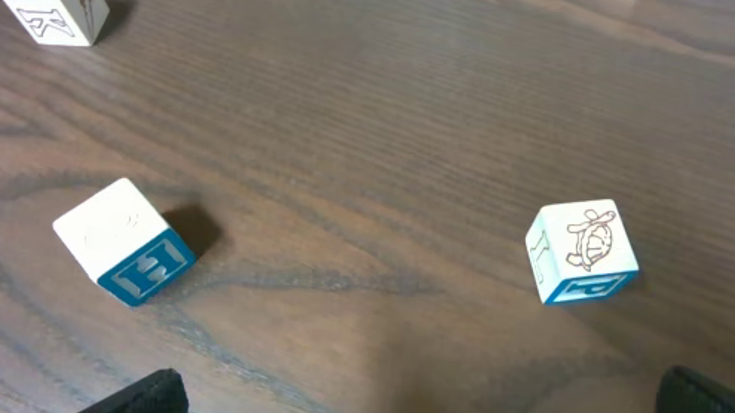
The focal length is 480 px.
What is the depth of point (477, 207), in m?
0.21
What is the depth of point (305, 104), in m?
0.24
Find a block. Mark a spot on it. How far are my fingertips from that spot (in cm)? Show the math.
Where the fingertips would meet: at (413, 406), depth: about 9.5 cm
Block: at (132, 254), depth: about 16.7 cm
Forward = object depth - fingertip depth = 16.7 - 9.5 = 7.2 cm
Right of the fingertips: about -9.8 cm
Down from the fingertips: about -2.6 cm
Total distance = sqrt(forward^2 + right^2 + down^2) = sqrt(7.2^2 + (-9.8)^2 + (-2.6)^2) = 12.4 cm
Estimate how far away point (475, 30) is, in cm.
26.7
